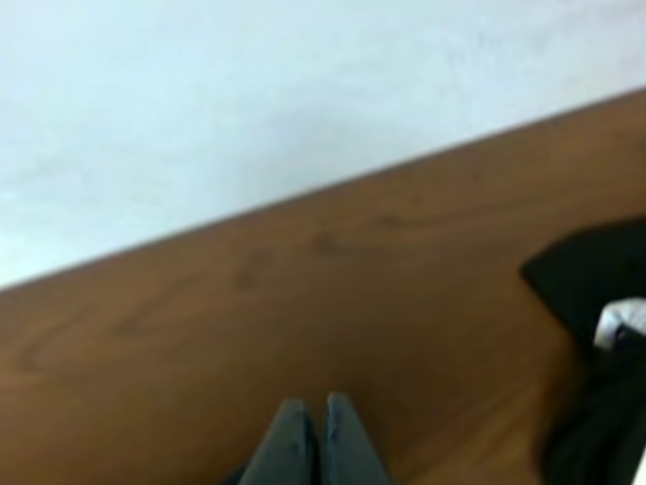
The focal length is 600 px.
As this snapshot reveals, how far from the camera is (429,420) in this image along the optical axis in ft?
1.711

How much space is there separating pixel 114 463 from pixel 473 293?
37.1cm

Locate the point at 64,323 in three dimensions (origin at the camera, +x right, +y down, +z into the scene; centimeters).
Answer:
(-27.8, 8.7, 63.8)

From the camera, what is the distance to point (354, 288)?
0.613m

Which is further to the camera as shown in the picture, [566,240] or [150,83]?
[566,240]

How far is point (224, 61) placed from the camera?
1.776ft

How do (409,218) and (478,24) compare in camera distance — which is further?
(409,218)

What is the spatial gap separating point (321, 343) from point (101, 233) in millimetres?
278

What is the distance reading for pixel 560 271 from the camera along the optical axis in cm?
57.7

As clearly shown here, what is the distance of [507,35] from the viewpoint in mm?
611

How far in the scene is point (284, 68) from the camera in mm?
566

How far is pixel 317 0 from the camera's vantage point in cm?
52.3

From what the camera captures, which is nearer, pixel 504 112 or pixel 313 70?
pixel 313 70

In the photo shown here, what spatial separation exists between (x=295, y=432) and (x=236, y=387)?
1.656 ft

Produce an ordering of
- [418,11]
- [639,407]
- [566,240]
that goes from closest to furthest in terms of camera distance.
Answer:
[639,407], [418,11], [566,240]

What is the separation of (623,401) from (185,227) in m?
0.475

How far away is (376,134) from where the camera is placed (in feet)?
2.173

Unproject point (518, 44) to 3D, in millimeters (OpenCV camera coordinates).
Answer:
(207, -209, 623)

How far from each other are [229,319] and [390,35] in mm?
325

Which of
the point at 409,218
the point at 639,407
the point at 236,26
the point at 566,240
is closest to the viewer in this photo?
the point at 639,407

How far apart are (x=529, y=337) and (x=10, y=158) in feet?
1.693

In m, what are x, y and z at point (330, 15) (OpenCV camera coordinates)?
(0.007, -0.208, 0.538)

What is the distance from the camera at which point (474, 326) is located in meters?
0.569
